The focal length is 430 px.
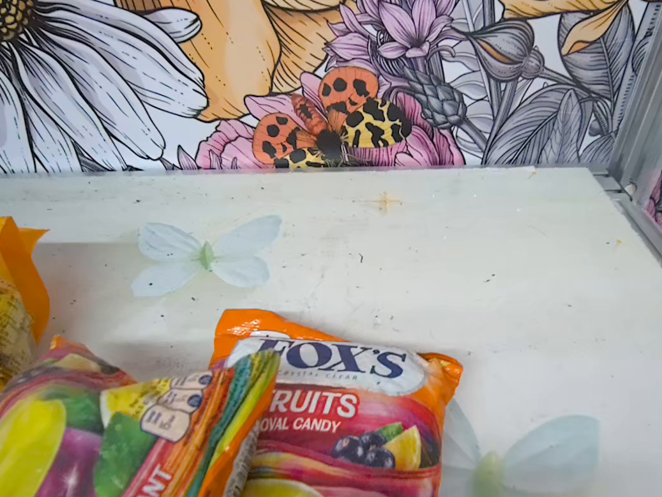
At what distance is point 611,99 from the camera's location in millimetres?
403

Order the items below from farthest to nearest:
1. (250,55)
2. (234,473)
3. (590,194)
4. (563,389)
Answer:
(250,55) > (590,194) > (563,389) > (234,473)

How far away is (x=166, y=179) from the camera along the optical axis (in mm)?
424

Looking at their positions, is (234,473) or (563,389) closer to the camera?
(234,473)

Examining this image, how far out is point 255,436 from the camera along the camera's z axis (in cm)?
15.3

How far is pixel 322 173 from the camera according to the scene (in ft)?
1.37

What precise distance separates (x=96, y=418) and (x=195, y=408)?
0.03 m

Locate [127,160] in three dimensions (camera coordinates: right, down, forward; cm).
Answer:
(-18.8, -7.4, 47.5)

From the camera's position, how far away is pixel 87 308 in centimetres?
30.2

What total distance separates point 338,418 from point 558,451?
11.3 centimetres

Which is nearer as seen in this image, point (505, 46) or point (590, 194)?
point (590, 194)

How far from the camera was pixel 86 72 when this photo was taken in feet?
1.42

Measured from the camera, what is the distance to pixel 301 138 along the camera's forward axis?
45.2 centimetres

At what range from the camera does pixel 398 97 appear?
42.0cm

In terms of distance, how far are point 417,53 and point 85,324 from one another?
32.2cm

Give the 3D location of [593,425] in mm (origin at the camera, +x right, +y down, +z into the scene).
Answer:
(136, 85, 193)

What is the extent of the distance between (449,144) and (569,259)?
0.620ft

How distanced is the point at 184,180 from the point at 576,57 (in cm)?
36.9

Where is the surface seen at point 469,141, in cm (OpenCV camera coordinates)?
(14.4, -10.1, 43.9)

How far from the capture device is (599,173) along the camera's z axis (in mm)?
420

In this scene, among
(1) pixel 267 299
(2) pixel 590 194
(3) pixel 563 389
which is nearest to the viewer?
(3) pixel 563 389

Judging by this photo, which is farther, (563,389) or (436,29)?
(436,29)

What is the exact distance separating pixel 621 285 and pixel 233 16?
0.36m
